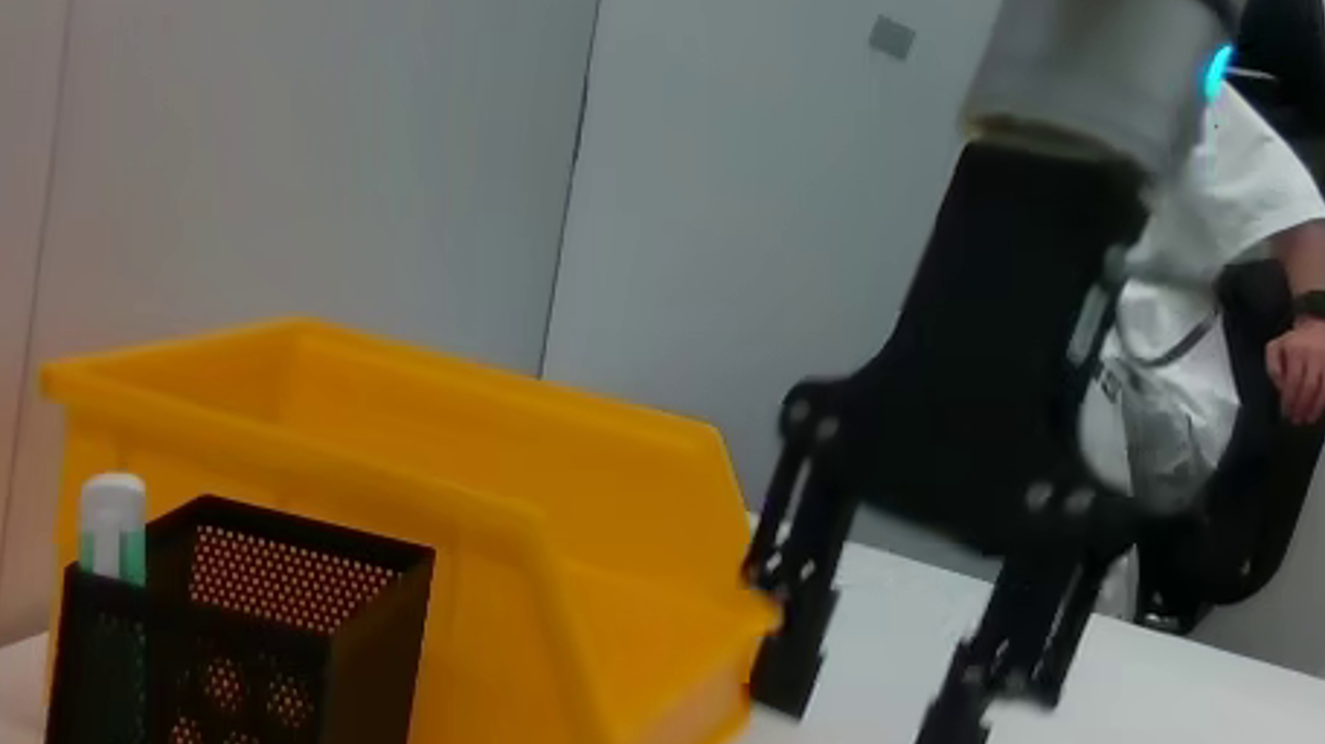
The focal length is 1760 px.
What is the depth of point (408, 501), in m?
0.511
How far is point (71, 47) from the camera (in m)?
0.621
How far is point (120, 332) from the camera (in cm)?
67.7
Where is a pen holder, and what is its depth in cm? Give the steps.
Location: (233, 693)
Edge pixels: (54, 667), (407, 720)
Apparent size = √((407 − 54)² + (720 − 667)²) = 357 px
Physical size ≈ 9.4 cm
Distance = focal length × physical size / apparent size = 1760 × 9.4 / 357 = 46.3 cm
